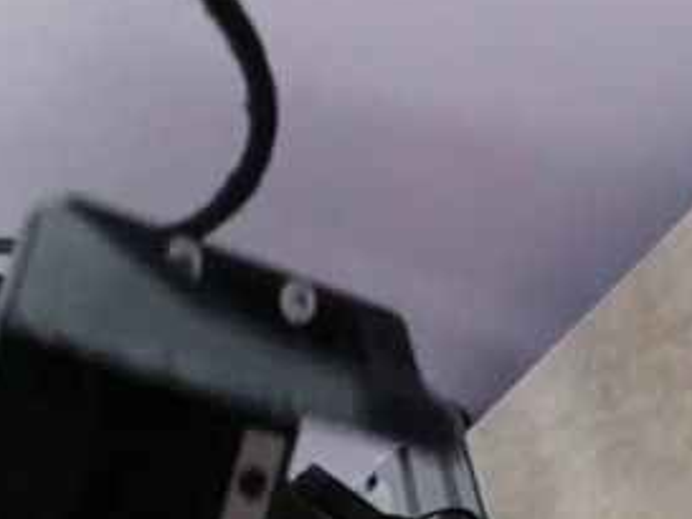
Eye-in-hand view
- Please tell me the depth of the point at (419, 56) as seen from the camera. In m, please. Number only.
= 0.728
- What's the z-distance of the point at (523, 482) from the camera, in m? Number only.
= 0.678
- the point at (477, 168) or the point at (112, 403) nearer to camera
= point at (112, 403)
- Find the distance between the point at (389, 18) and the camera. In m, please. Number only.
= 0.719
